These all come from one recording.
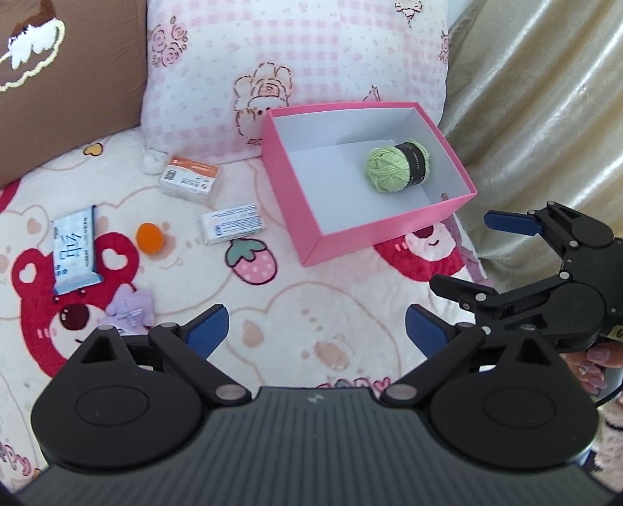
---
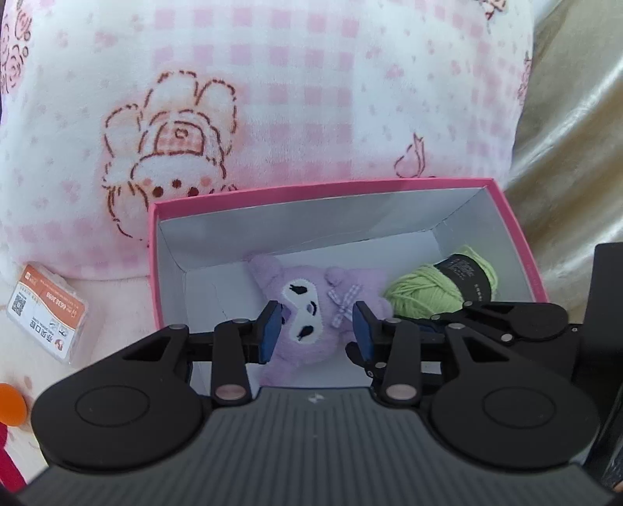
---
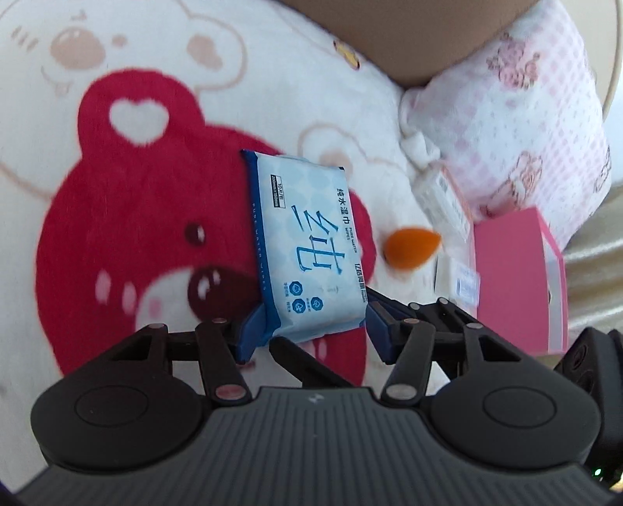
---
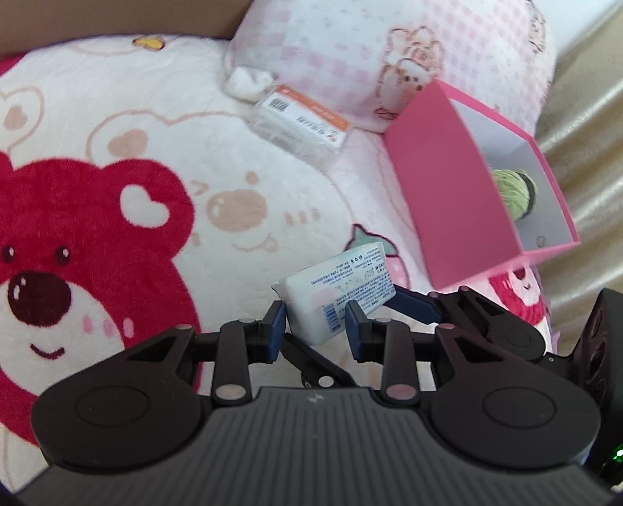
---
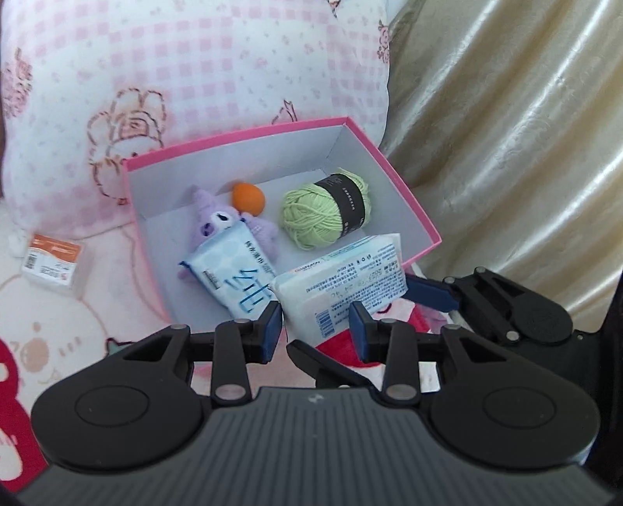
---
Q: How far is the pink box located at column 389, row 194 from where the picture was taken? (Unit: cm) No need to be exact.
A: ~35 centimetres
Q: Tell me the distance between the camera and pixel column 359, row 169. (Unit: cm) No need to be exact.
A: ~38 centimetres
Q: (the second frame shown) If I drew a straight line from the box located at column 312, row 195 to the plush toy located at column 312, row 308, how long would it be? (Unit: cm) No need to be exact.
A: ~8 centimetres
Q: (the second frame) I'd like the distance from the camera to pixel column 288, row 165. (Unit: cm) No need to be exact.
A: ~21 centimetres
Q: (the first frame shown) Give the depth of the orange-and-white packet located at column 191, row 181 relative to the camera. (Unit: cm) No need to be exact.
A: ~38 centimetres
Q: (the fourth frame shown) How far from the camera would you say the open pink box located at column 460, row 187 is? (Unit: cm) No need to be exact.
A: ~24 centimetres
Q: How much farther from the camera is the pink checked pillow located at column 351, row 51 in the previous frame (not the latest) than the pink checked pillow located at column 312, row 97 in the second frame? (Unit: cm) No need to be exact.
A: 6 centimetres
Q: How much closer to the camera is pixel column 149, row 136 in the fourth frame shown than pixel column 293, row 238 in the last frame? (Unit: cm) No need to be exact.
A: 15 centimetres
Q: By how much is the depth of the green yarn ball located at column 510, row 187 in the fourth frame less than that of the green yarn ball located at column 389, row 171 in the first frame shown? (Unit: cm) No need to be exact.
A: 10 centimetres
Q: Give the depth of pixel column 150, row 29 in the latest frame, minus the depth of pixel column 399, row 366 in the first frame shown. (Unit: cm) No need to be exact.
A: -16 centimetres
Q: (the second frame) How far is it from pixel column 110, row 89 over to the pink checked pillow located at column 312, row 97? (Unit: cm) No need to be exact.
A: ~14 centimetres
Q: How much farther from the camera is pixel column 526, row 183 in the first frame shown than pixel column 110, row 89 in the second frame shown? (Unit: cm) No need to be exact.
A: 44 centimetres
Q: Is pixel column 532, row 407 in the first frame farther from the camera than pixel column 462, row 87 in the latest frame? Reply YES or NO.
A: NO
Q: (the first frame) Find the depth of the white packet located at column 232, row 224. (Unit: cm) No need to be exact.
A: ~39 centimetres
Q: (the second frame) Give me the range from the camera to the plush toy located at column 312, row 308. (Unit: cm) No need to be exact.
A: ~21 centimetres
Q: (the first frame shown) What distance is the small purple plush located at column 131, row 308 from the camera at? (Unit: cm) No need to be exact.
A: ~30 centimetres
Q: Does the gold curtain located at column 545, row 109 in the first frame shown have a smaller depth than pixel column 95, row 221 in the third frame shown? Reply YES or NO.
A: NO
